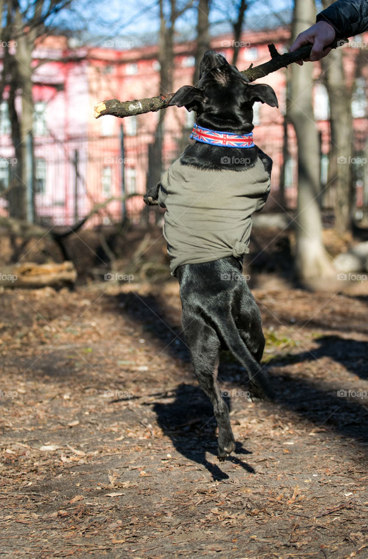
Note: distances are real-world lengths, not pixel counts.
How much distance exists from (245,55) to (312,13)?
32822 millimetres

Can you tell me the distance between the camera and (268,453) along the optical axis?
415cm

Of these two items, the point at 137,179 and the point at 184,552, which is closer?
the point at 184,552

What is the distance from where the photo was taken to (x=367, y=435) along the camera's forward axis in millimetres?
4430

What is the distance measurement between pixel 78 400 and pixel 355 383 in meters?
2.34

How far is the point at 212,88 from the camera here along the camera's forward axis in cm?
348

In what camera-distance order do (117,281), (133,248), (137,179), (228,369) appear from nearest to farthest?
1. (228,369)
2. (117,281)
3. (133,248)
4. (137,179)

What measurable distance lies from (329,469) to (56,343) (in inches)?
178

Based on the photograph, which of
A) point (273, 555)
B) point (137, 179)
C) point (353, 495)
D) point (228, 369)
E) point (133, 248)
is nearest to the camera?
point (273, 555)

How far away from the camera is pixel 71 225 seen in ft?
54.4

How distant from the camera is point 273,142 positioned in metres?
16.7

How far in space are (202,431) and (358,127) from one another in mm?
14110

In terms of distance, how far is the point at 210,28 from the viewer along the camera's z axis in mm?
13818

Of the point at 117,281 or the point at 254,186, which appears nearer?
the point at 254,186

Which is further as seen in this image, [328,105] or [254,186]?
[328,105]

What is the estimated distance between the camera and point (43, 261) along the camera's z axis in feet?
41.9

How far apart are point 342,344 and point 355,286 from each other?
12.4 ft

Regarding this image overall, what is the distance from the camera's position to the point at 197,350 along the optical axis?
353 cm

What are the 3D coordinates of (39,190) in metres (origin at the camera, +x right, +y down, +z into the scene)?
(-3.55, -2.19, 16.96)

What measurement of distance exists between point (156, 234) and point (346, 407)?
9001mm

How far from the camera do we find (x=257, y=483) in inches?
143

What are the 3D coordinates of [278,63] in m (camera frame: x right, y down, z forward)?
(0.49, -1.11, 3.51)

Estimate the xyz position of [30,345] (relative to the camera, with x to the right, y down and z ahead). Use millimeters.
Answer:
(-1672, 721, 7615)
